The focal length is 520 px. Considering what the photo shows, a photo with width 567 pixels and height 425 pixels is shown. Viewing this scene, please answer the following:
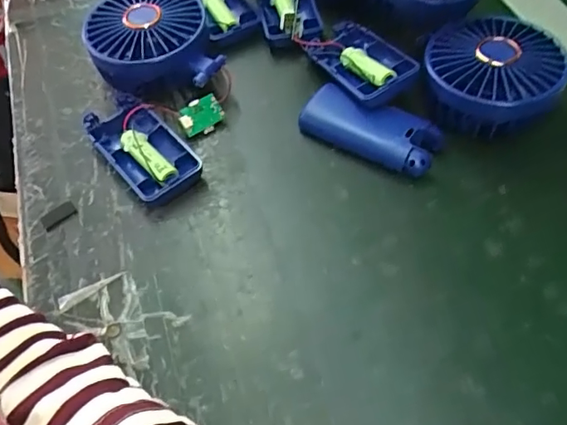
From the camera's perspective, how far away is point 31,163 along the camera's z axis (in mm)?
359

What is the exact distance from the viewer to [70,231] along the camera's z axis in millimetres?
333

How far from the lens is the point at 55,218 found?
1.110ft

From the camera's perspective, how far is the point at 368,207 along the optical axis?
0.327 m

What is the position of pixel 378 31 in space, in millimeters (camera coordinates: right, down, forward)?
(71, -135, 389)

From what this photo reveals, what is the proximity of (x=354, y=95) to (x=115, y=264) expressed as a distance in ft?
0.617

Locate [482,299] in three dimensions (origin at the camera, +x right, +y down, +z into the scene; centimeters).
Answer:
(11.1, 4.8, 29.0)

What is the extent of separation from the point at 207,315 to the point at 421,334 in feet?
0.391

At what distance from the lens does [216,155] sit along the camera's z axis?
0.358 metres

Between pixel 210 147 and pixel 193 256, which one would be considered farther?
pixel 210 147

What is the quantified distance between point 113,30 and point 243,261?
19.7 cm

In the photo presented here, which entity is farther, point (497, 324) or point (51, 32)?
point (51, 32)

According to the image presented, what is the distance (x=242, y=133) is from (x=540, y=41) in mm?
204

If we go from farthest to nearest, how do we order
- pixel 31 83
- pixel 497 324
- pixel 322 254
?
pixel 31 83, pixel 322 254, pixel 497 324

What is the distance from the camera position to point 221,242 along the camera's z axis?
323 mm

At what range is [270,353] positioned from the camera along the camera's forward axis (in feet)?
0.926

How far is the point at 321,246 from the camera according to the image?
1.033 feet

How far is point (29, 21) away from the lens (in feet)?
1.441

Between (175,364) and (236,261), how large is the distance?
0.069m

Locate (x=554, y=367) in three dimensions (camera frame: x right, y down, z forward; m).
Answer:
(0.140, 0.080, 0.269)

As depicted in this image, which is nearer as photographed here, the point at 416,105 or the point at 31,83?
the point at 416,105

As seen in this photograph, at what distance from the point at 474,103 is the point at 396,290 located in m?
0.125

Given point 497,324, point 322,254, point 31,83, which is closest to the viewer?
point 497,324
